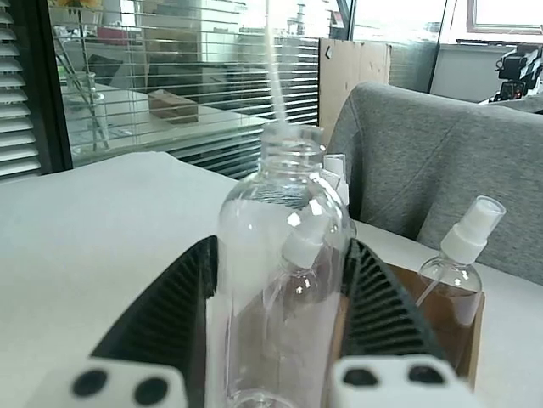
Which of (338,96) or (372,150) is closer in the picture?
(372,150)

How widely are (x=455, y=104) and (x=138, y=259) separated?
1.324 ft

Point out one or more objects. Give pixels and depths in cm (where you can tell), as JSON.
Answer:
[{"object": "capped bottle", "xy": [454, 272], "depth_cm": 25.9}, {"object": "clear bottle", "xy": [280, 323]}]

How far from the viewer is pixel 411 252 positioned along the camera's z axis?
487mm

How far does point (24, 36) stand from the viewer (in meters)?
0.625

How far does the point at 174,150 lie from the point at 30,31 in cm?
44.8

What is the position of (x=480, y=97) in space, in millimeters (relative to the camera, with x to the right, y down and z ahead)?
(948, -504, 1814)

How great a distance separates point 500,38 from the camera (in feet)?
5.867

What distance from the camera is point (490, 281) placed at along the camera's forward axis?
16.84 inches

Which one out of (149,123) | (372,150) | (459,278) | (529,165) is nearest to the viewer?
(459,278)

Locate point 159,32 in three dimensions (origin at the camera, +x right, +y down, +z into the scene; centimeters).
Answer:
(-28.9, -41.1, 92.1)

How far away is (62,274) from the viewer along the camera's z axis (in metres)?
0.410

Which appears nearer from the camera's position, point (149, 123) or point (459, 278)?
point (459, 278)

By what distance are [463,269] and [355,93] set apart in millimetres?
360

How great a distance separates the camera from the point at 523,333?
35.3 centimetres

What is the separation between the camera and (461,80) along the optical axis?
185.6cm

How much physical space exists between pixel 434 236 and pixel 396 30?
1.388m

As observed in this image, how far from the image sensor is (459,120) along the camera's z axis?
16.77 inches
